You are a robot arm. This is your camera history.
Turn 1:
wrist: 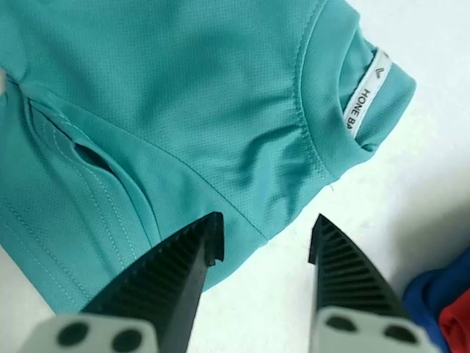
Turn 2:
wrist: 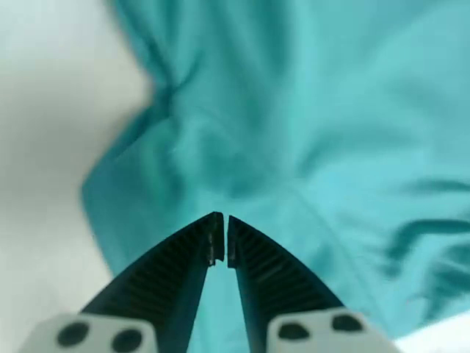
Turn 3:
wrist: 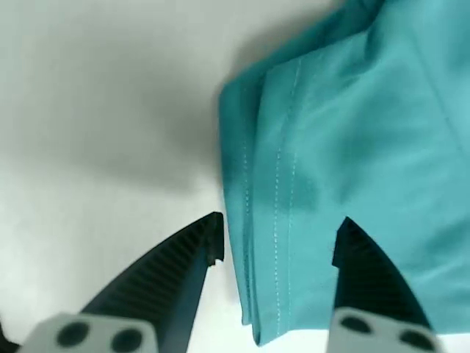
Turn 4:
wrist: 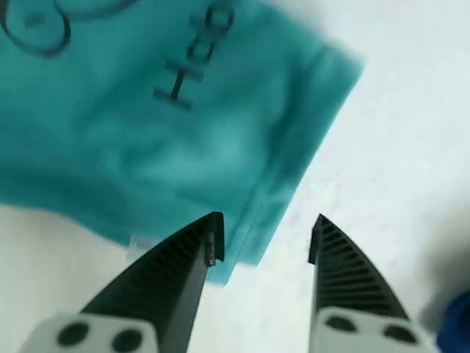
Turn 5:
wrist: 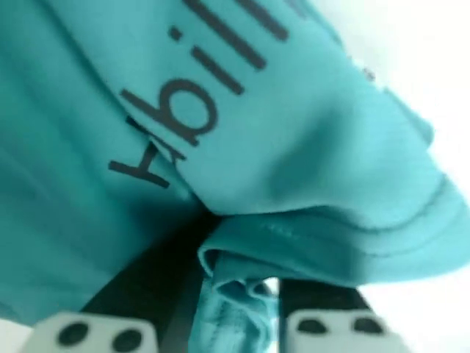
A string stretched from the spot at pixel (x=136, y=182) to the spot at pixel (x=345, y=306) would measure 7cm.
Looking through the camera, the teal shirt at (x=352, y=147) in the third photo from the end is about 13cm away.
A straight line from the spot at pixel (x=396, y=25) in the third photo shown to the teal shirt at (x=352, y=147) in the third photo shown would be 4cm long.
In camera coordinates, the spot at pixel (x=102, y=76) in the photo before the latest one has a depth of 17cm.
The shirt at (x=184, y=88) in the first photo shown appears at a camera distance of 17cm.
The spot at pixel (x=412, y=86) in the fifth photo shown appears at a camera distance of 9cm.
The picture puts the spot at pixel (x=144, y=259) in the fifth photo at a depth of 10cm.
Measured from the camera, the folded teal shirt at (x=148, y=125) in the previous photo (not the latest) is 18cm away.
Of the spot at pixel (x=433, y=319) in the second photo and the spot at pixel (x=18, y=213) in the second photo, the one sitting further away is the spot at pixel (x=433, y=319) in the second photo.
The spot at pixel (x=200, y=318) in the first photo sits 19cm from the camera.
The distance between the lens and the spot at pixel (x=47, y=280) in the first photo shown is 17cm.
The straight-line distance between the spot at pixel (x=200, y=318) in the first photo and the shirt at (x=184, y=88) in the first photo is 13cm.
